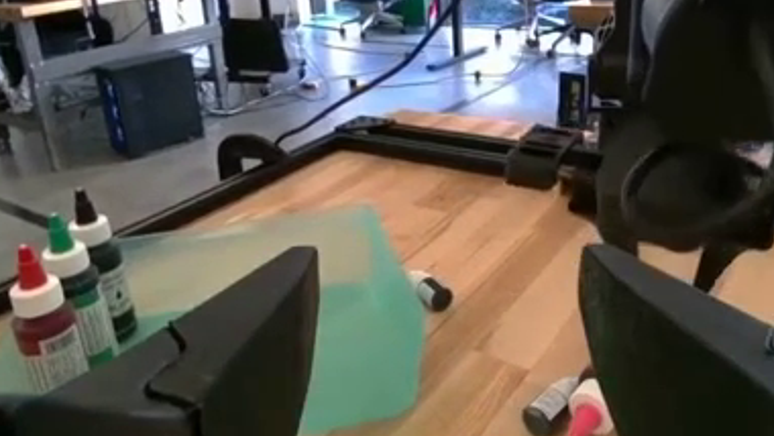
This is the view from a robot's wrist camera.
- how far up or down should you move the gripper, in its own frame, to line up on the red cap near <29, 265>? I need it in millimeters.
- Down: 131 millimeters.
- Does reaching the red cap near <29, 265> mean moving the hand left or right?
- Left.
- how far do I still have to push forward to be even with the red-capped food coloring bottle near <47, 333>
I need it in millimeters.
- 232 millimeters.
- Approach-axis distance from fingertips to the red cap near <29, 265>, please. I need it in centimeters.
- 24.2 centimeters.
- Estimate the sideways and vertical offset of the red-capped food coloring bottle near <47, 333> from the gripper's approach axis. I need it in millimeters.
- Left: 214 millimeters, down: 170 millimeters.
